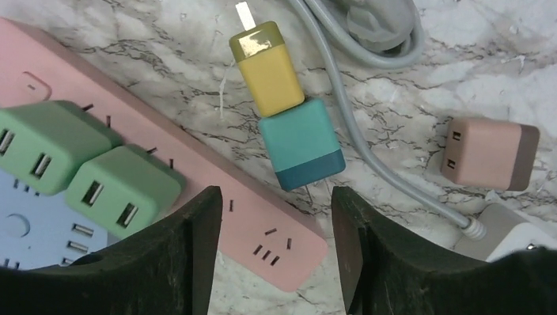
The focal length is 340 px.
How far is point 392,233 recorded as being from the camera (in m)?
0.09

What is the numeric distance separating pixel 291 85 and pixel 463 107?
12.0 cm

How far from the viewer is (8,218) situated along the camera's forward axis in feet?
0.68

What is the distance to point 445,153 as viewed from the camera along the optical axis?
21.9 cm

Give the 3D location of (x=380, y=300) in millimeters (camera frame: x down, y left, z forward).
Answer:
(32, -23, 77)

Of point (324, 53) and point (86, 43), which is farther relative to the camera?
point (86, 43)

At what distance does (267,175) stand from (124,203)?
95 millimetres

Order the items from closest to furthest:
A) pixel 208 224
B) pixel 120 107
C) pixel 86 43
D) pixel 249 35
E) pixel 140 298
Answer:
pixel 140 298 → pixel 208 224 → pixel 249 35 → pixel 120 107 → pixel 86 43

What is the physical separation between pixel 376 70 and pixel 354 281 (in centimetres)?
14.8

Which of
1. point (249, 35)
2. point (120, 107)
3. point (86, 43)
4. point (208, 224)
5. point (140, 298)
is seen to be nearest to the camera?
point (140, 298)

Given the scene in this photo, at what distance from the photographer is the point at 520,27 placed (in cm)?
20.5

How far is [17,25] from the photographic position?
0.620ft

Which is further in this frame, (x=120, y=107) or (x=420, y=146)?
(x=420, y=146)

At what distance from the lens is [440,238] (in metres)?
0.24

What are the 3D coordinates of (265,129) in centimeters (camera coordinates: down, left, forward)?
(-1.6, 0.7, 19.7)

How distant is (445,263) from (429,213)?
18.2cm

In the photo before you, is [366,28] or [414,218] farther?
[414,218]

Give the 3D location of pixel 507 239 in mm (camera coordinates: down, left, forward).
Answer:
(50, -140, 202)

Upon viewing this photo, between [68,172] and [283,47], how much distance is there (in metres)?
0.12

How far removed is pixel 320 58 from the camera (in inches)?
8.35

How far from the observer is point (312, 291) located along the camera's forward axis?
24.7cm

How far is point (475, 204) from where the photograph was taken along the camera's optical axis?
230mm
